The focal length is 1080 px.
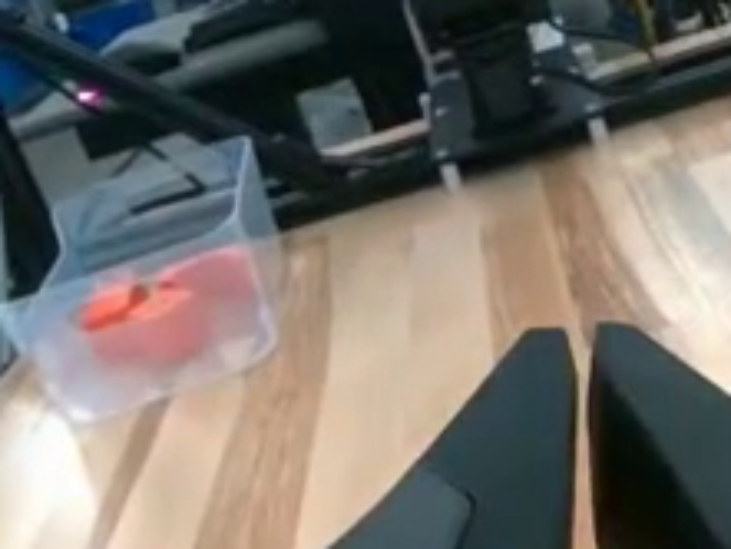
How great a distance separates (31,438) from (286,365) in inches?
5.84

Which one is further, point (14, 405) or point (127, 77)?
point (127, 77)

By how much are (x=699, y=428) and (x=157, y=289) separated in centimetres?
52.8

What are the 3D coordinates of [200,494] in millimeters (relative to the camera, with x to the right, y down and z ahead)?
(-72, 98, 499)

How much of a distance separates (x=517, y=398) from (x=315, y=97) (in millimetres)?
1156

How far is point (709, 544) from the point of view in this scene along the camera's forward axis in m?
0.06

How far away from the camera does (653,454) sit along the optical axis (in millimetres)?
76

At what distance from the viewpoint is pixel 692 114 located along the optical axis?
2.339 feet

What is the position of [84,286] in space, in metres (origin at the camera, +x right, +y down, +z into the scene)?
(-0.147, 0.005, 0.589)

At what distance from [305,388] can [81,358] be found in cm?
13.2

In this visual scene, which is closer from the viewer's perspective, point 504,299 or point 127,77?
point 504,299

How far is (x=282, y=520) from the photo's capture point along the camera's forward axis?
0.46 metres

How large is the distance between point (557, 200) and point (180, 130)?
11.51 inches

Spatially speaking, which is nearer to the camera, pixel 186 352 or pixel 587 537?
pixel 587 537

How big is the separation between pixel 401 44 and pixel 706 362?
773mm

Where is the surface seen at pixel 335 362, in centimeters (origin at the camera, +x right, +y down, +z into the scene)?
(-1.4, 4.5, 56.6)

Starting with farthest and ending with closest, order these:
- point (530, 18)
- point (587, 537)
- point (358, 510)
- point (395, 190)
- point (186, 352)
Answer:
point (395, 190) > point (530, 18) > point (186, 352) > point (358, 510) > point (587, 537)

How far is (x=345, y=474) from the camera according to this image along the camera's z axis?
46.9 centimetres

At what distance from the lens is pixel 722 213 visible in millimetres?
561

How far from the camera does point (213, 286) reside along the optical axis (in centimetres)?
59.1

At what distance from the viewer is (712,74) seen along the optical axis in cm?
73.3

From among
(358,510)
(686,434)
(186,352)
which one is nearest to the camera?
(686,434)

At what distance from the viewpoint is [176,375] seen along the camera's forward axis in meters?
0.60
